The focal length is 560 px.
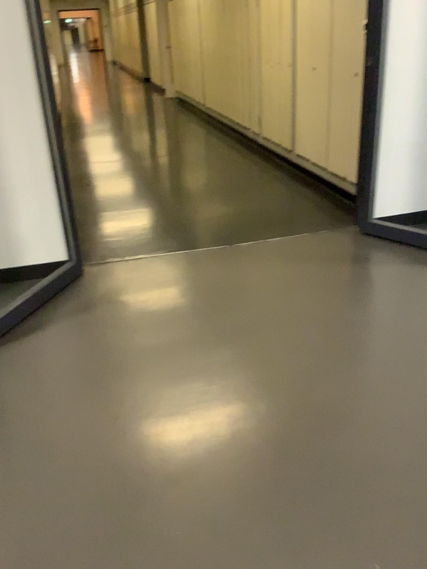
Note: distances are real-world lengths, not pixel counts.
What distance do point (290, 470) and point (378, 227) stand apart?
232 centimetres

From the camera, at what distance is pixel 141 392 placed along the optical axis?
232 centimetres

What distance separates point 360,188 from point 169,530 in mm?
2810

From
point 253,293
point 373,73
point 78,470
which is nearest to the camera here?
point 78,470

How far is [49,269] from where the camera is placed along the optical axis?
3.43 meters

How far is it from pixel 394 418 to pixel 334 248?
1.70m

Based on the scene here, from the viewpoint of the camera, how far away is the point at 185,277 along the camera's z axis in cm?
333

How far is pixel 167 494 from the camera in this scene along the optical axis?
181 centimetres

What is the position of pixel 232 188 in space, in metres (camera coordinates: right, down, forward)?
(0.17, -0.84, 4.87)

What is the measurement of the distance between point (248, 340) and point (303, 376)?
15.0 inches

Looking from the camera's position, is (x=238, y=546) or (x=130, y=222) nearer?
(x=238, y=546)

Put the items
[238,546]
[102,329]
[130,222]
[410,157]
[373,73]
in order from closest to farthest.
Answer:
[238,546], [102,329], [373,73], [410,157], [130,222]

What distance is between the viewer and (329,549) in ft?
5.24

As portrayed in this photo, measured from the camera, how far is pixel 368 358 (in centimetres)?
246

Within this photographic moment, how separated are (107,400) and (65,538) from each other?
0.67 metres

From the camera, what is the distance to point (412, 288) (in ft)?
10.0

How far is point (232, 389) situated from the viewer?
2307mm

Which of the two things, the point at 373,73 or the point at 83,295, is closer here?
the point at 83,295

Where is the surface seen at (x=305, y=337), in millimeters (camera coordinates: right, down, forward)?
(434, 249, 2640)

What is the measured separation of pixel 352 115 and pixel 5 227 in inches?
101

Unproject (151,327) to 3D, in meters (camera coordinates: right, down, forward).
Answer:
(-0.31, 0.21, 2.81)

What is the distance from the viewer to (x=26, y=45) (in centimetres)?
289

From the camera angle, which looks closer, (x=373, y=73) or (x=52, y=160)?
(x=52, y=160)
